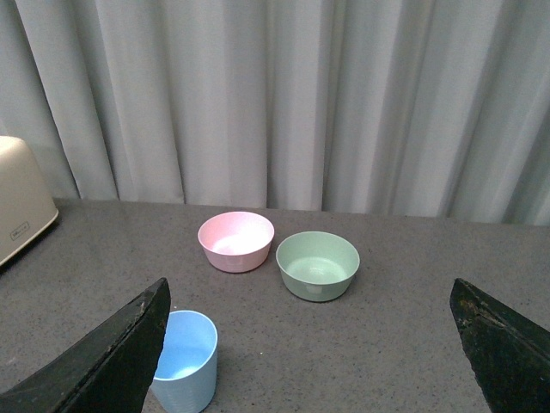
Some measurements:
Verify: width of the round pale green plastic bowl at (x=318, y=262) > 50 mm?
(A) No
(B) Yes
B
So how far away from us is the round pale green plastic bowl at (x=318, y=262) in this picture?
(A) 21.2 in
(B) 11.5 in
A
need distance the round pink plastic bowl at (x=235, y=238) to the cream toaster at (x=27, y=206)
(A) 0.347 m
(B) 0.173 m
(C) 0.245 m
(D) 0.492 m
A
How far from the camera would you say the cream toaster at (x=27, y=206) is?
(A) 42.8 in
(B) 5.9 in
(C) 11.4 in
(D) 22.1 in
D
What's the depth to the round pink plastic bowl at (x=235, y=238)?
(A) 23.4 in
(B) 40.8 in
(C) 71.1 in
A
